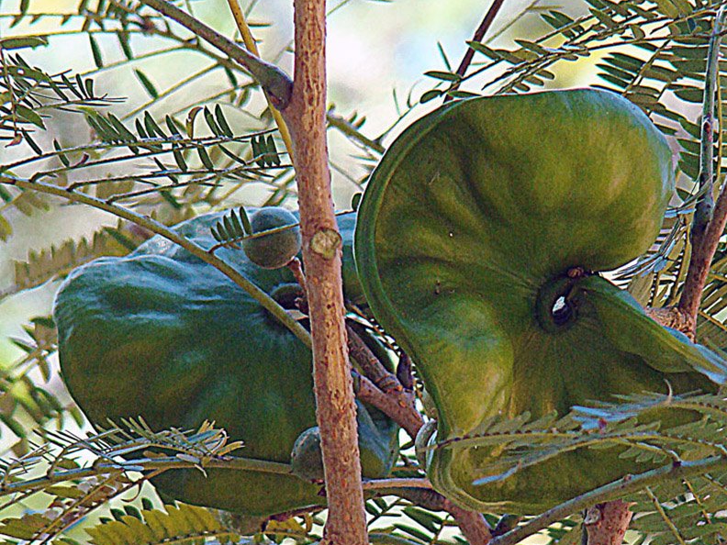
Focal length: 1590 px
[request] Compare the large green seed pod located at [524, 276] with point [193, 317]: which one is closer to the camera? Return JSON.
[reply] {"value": "large green seed pod located at [524, 276]"}
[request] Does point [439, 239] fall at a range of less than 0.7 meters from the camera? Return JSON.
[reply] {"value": true}
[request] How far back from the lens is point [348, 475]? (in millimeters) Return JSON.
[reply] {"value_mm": 323}
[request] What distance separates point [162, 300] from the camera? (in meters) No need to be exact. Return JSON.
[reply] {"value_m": 0.41}
